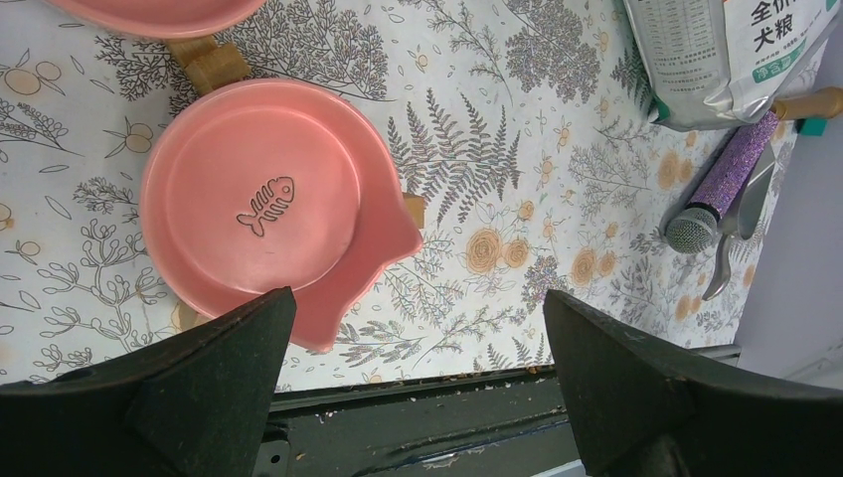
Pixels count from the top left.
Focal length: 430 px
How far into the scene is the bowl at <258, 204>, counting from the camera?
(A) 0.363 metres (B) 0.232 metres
B
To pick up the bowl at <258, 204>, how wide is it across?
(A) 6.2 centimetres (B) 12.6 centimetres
B
